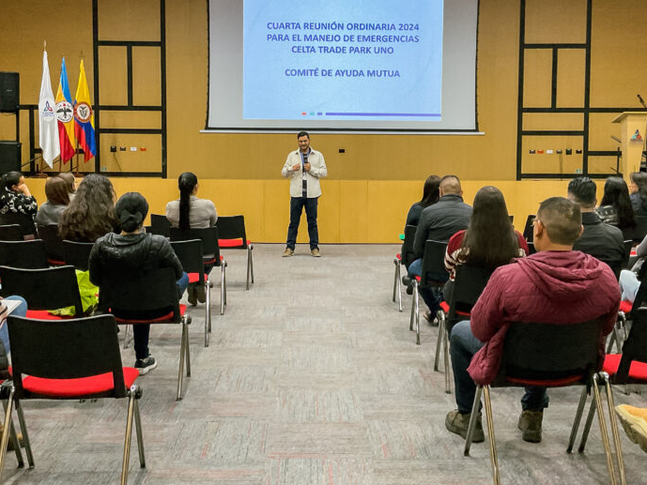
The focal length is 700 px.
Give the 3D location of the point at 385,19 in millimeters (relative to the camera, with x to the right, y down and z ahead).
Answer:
(866, -3123, 9749)

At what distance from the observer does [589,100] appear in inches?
407

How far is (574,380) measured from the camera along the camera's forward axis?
9.13 feet

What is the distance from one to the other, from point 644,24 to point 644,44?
0.28m

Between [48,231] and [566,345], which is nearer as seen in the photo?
[566,345]

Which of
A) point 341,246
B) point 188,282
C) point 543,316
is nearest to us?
point 543,316

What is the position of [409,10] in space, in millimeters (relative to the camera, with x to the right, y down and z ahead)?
(1214, -3259, 9800)

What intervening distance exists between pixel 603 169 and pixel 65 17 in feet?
26.9

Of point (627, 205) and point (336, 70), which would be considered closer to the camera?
point (627, 205)

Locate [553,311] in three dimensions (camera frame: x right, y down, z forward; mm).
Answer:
(852, 257, 2601)

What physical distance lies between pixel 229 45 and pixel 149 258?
6.98m

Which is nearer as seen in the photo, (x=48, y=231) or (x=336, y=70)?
(x=48, y=231)

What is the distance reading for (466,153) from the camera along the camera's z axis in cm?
1019

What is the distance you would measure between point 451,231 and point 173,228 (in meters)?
2.27

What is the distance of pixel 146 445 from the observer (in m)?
3.14

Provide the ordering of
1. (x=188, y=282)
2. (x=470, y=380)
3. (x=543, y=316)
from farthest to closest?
(x=188, y=282) > (x=470, y=380) > (x=543, y=316)

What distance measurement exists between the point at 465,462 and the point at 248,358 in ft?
6.15

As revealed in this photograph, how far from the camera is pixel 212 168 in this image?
10.2 m

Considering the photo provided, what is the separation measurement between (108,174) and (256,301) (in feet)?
16.8

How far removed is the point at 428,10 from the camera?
9.81 metres

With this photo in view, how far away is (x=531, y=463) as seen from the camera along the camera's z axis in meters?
2.96

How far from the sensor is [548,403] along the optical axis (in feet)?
11.6

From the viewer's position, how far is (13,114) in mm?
10268
